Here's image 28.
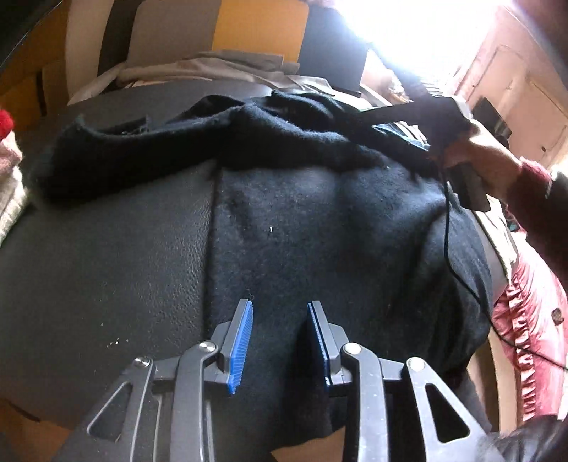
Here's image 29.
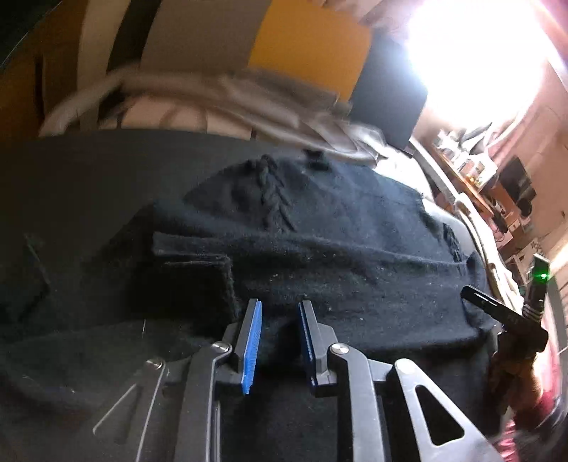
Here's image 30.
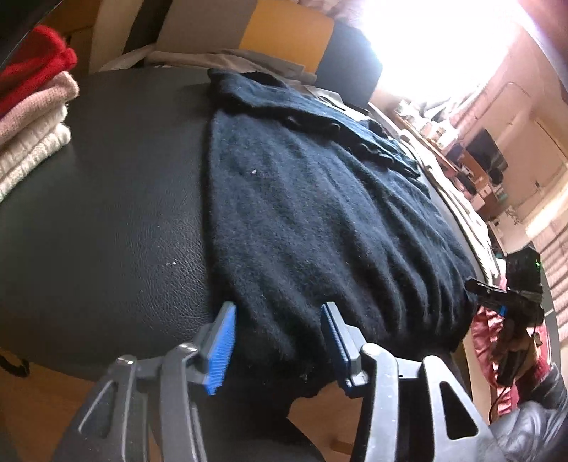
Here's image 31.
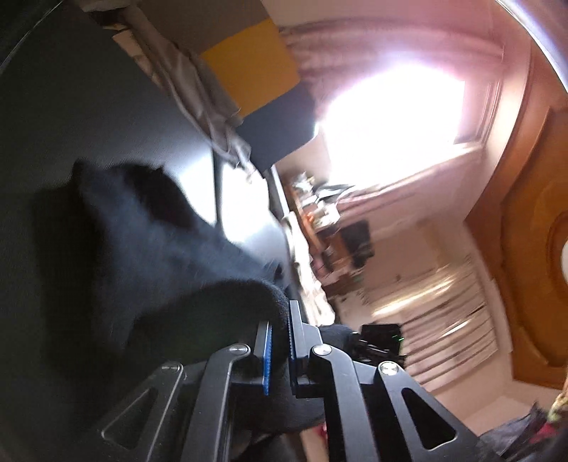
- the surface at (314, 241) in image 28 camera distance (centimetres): 16
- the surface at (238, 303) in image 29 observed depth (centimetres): 12
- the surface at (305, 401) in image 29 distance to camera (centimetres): 11
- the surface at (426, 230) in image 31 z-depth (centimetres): 272
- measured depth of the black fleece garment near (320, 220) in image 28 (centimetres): 17
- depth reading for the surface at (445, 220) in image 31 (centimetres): 263
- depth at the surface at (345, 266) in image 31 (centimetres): 242
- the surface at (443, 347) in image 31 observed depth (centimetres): 222
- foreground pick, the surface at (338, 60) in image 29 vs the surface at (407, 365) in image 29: surface at (407, 365) in image 29
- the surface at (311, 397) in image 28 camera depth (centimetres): 10
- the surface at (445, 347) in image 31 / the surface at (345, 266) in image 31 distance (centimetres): 206
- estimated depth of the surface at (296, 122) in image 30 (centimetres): 27
